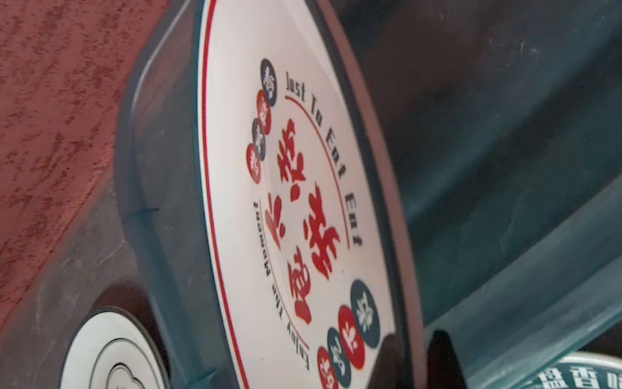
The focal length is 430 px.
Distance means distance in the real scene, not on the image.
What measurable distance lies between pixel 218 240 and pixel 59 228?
39.7cm

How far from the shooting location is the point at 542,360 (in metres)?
0.138

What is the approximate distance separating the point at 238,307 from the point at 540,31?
196 mm

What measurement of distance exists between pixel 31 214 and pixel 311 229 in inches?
19.05

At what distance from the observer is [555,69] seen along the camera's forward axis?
0.197 m

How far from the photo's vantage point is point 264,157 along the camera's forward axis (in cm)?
18.1

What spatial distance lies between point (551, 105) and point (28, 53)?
39.0 centimetres

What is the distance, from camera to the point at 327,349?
153 mm

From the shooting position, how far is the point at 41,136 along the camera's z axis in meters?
0.458

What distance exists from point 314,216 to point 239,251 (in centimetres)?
8.0

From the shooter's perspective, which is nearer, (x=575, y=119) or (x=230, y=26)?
(x=230, y=26)

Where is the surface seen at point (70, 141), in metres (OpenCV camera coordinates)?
(-0.225, -0.054, 0.482)

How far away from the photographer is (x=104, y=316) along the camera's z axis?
0.460 meters

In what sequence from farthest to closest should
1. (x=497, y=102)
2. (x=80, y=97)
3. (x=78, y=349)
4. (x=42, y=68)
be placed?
(x=78, y=349) > (x=80, y=97) > (x=42, y=68) > (x=497, y=102)

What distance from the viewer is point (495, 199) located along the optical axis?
0.223 meters

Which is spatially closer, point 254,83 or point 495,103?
point 254,83

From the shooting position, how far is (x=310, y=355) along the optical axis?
169mm

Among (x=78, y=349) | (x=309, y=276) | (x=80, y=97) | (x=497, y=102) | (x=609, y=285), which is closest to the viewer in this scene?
(x=609, y=285)

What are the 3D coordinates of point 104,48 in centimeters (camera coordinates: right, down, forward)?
(-17.2, -12.1, 40.8)

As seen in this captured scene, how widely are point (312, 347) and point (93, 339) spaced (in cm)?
37.9

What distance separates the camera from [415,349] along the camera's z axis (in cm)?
7.9

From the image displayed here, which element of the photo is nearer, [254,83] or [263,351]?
[254,83]

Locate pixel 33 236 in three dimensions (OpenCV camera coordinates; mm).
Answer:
(-296, 35, 576)
